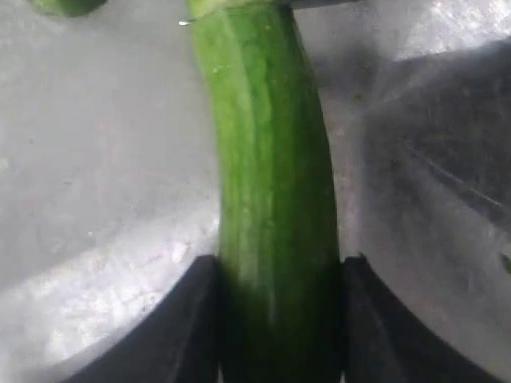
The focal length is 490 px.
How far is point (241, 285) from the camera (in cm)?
10.3
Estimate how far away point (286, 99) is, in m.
0.11
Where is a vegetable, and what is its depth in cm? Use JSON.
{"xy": [282, 341], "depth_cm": 9.9}
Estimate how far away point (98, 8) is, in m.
0.14
